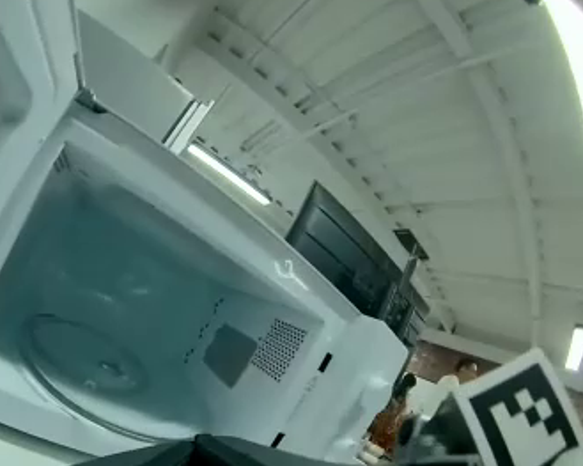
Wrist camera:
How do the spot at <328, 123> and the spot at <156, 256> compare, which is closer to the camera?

spot at <156, 256>

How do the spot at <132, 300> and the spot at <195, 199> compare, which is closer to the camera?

spot at <195, 199>

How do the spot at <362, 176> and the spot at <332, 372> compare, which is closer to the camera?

spot at <332, 372>

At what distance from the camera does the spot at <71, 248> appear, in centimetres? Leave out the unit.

31.0

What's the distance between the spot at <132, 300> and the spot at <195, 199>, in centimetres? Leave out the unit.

28.2

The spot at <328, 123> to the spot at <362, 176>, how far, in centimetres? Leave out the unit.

79.8

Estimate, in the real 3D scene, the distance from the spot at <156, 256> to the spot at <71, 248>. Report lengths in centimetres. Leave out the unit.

13.8

